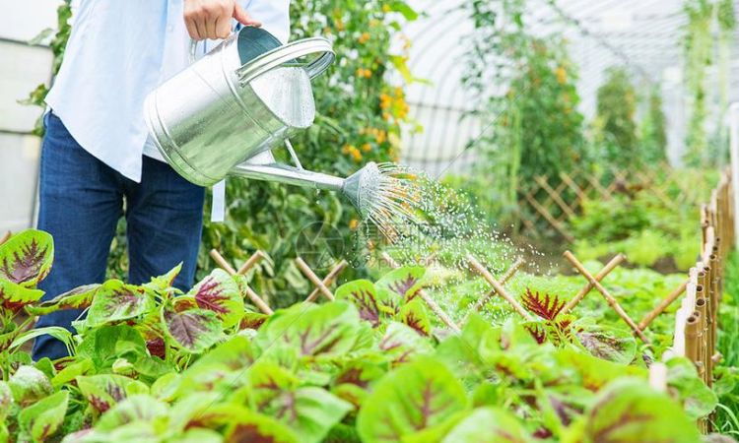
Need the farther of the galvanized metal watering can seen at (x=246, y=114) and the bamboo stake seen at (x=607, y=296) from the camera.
the bamboo stake
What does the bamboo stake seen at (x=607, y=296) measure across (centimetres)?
1.6 centimetres
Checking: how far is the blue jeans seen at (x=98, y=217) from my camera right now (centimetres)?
258.0 centimetres
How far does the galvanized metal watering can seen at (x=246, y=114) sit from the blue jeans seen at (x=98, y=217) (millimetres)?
558 millimetres
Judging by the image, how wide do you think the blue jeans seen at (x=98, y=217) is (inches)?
16.3 inches
